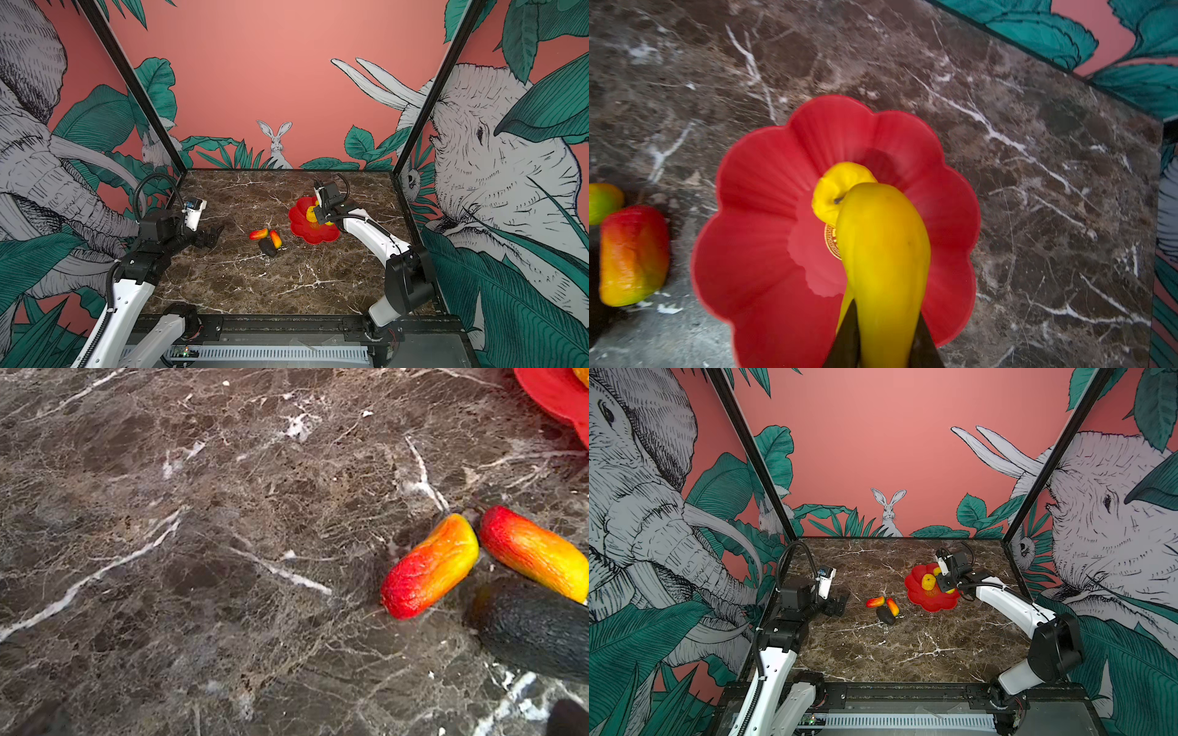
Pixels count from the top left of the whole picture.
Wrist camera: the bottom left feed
Question: how far is the dark oval fruit seen at (x=549, y=631) from the surface at (x=22, y=452) in real life
I need it in cm.
Answer: 43.4 cm.

Question: how far away is the surface at (x=354, y=591) from the camera in this shot
I need it in cm.
Answer: 36.4 cm.

Question: Give me the range from the camera to the dark oval fruit seen at (x=549, y=631). I need it in cm.
Answer: 30.3 cm.

Question: Of the two, the surface at (x=246, y=700) and the surface at (x=31, y=398), which is closest to the camera?
Answer: The surface at (x=246, y=700).

Question: How far back from the lens is the surface at (x=525, y=598)? I need it in cm.
Answer: 30.9 cm.

Question: Give me the range from the camera to the surface at (x=22, y=452). I need it in cm.
Answer: 42.6 cm.

Question: The surface at (x=246, y=700) and the surface at (x=439, y=524): distance? I need it in cm.
Answer: 17.6 cm.

Question: If I drew a straight line from the surface at (x=525, y=598) to the surface at (x=280, y=647), how long would it be? I need it in cm.
Answer: 16.5 cm.

